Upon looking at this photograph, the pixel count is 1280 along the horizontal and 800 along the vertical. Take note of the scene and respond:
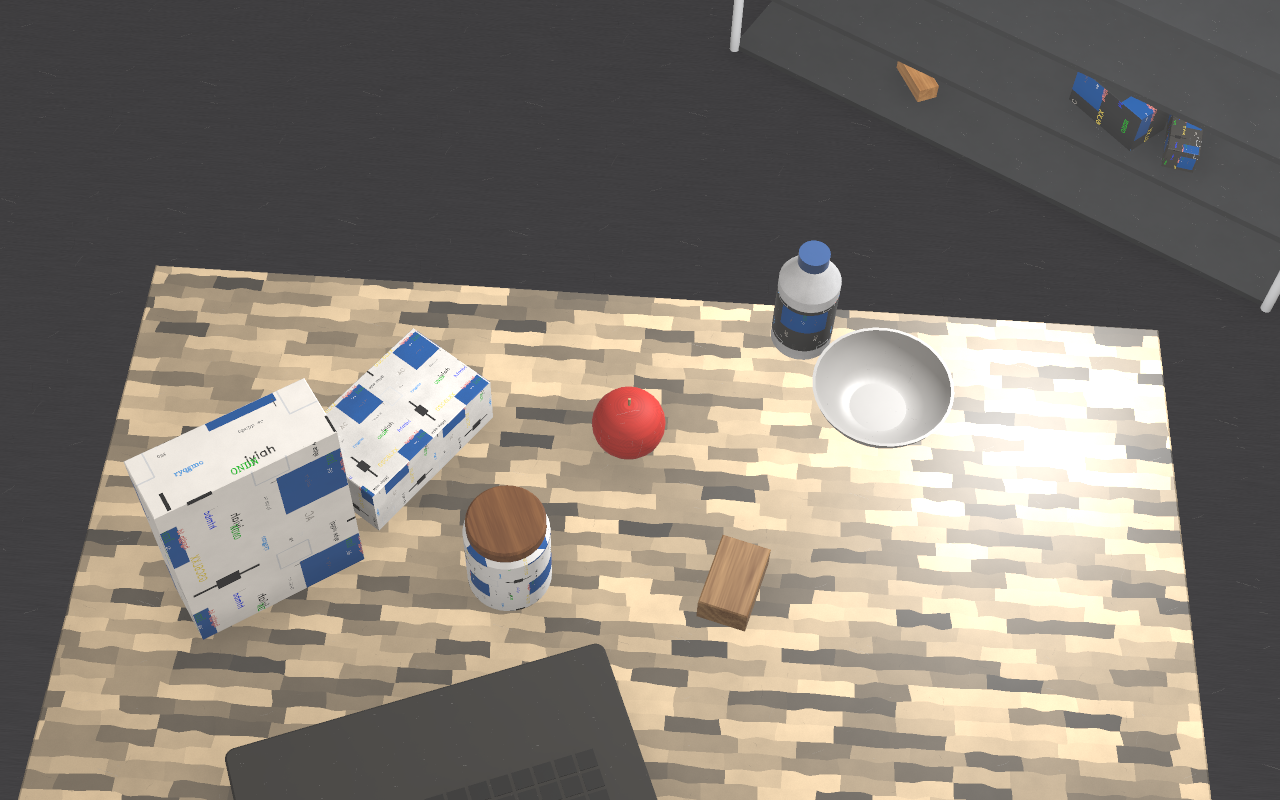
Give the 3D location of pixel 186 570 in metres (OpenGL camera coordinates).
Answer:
(-0.379, -0.143, -1.527)

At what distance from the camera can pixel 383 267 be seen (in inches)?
102.88

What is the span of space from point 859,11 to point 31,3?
4.253 feet

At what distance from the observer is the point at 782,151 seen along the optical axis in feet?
9.02

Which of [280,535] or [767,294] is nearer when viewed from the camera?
[280,535]

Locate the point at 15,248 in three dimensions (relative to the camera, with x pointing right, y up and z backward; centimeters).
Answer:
(-89.5, 21.7, -261.6)

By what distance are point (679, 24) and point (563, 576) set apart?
143.6 cm

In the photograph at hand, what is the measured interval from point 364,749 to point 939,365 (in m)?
0.65

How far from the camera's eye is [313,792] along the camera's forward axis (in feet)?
5.06

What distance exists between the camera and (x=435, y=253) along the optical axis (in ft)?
8.62

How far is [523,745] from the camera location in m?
1.57

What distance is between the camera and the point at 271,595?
1.64 meters

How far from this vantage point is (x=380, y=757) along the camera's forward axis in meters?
1.56

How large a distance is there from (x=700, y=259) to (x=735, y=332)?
820mm

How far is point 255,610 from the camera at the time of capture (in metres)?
1.64

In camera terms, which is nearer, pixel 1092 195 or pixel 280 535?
pixel 280 535

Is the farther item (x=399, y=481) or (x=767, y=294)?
(x=767, y=294)
